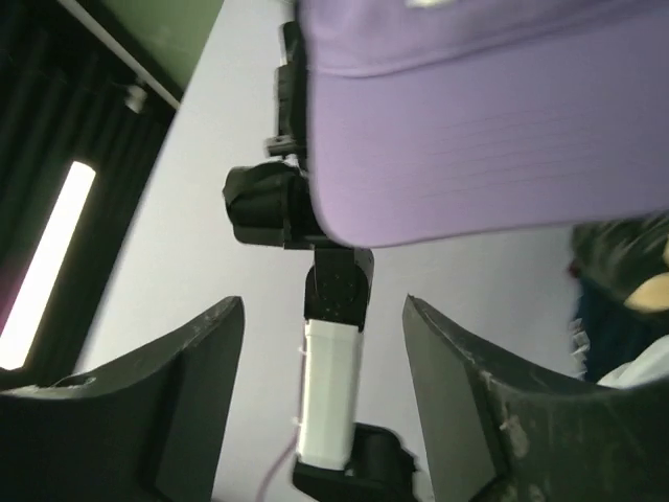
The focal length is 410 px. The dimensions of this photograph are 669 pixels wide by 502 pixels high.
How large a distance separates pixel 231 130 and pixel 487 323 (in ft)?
2.115

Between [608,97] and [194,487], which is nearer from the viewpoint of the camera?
[194,487]

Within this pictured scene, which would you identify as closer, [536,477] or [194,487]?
[536,477]

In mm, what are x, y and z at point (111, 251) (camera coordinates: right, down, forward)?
(-1372, -27, 2573)

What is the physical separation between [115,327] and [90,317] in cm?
207.2

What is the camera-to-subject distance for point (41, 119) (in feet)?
5.878

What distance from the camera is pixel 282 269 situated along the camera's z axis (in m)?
0.834

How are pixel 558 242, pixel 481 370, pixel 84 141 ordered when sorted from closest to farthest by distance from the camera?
pixel 481 370
pixel 558 242
pixel 84 141

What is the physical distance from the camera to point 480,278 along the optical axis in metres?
0.809

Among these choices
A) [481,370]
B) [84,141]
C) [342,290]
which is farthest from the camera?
[84,141]

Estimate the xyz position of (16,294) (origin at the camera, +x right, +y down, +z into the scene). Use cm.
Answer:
(-156.7, 19.3, 203.5)

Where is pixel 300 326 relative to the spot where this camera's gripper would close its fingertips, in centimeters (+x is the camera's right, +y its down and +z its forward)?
(-5.5, 12.6, 68.4)

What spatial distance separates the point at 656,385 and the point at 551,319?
2.850ft

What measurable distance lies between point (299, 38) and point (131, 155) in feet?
8.242

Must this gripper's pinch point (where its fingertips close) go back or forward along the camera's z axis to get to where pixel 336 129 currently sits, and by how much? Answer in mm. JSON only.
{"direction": "forward", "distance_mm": 41}

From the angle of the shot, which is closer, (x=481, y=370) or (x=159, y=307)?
(x=481, y=370)

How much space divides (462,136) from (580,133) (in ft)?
0.117

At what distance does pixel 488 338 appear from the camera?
80.9cm

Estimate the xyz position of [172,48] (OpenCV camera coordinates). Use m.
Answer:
(-0.783, -1.040, 2.044)

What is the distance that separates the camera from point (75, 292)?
241.8cm

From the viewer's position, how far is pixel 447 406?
0.095 metres

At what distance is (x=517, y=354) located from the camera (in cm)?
80.4

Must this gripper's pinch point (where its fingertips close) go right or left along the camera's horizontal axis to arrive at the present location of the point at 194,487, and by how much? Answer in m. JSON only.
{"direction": "left", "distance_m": 0.029}

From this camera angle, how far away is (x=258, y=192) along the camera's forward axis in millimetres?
358

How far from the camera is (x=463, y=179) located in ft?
0.463

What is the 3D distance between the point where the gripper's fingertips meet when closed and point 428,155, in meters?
0.068

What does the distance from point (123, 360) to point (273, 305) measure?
75.5cm
